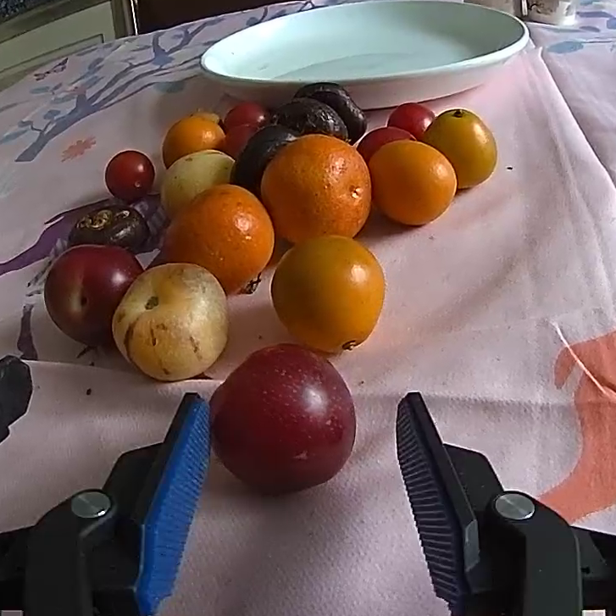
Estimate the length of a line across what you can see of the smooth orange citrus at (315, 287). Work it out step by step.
Actual size: about 3.7 cm
Endpoints: (275, 272), (379, 311)
Size in pixels = sqrt((379 - 275)^2 + (311 - 272)^2) = 111 px
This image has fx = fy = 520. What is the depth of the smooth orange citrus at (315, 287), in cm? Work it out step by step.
Distance from the camera = focal length * actual size / size in pixels = 520 * 3.7 / 111 = 17.3 cm
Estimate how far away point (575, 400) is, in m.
0.138
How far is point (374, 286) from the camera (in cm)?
16.6
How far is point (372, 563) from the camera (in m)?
0.113
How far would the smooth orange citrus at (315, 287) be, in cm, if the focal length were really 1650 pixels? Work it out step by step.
Distance from the camera = focal length * actual size / size in pixels = 1650 * 3.7 / 111 = 55.0 cm
